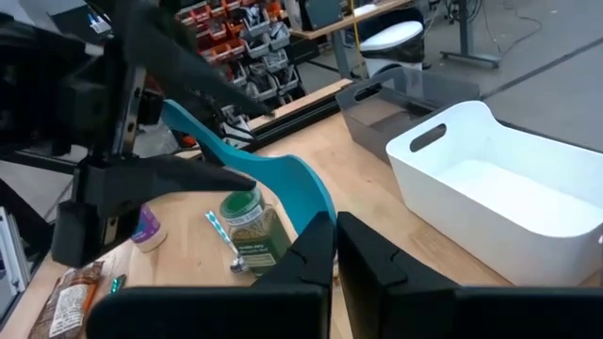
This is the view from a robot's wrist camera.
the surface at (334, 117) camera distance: 651 millimeters
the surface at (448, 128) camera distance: 367 millimeters
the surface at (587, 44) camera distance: 2344 millimeters
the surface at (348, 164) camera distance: 489 millimeters
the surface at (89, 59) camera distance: 155 millimeters
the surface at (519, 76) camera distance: 2279 millimeters
